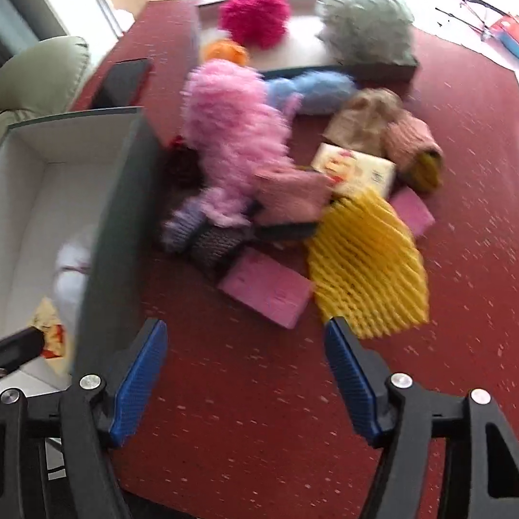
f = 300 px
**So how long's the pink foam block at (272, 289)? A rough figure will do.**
around 69 mm

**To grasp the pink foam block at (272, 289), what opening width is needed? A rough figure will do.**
Roughly 44 mm.

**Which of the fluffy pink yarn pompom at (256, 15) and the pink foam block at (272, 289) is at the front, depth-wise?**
That's the pink foam block.

